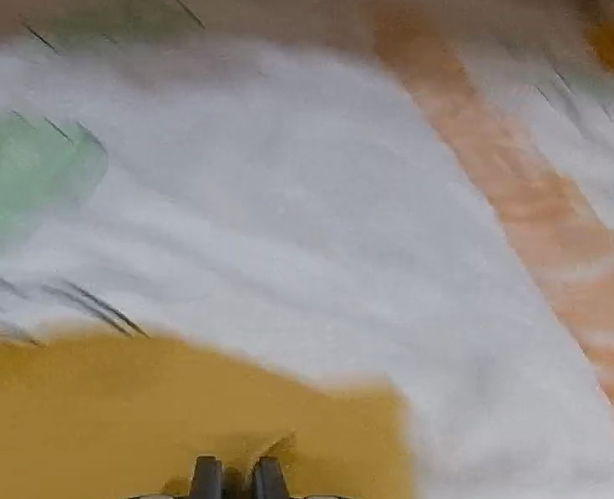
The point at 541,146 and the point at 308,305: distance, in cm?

33.1 centimeters.

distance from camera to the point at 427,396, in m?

0.216 meters.

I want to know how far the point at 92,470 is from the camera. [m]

0.161 meters.

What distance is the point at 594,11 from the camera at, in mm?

1009 millimeters.

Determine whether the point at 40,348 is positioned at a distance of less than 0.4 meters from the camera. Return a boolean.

True

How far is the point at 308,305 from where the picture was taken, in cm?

26.2 centimeters.

